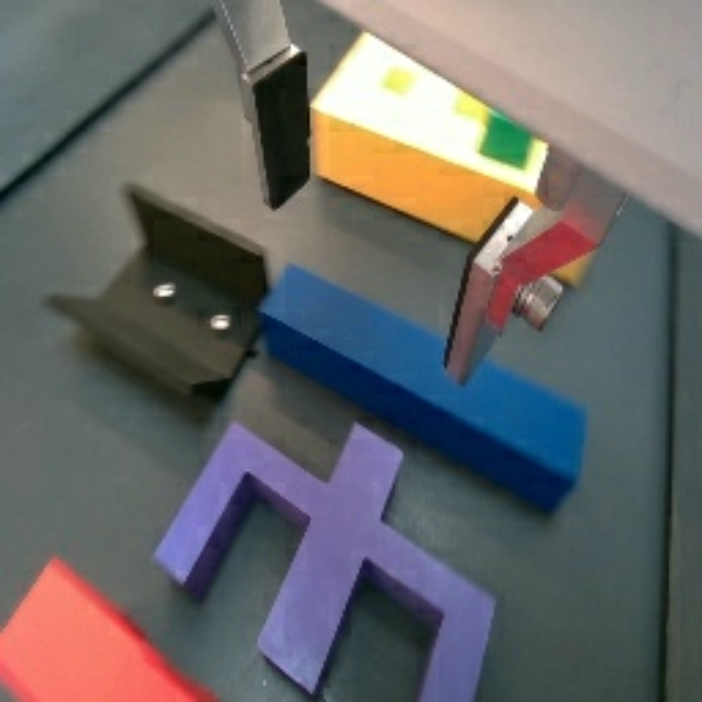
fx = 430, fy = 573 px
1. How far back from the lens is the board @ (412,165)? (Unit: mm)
339
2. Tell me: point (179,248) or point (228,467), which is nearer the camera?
point (228,467)
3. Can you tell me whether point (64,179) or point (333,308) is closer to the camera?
point (333,308)
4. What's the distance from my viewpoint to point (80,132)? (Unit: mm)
421
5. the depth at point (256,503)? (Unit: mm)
253
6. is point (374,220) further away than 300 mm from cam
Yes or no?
yes
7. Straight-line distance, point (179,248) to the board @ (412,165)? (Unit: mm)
186
